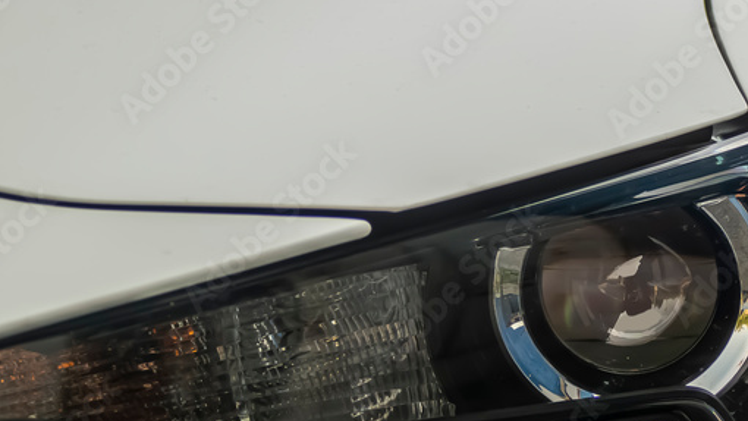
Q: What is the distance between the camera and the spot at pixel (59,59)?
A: 29.5 inches
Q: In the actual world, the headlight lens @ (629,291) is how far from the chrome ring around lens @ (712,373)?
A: 1.8 inches
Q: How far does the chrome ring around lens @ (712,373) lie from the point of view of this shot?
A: 28.5 inches
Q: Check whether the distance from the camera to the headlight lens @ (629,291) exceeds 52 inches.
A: No
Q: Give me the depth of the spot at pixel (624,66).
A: 29.0 inches
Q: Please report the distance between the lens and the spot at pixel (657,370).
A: 28.5 inches
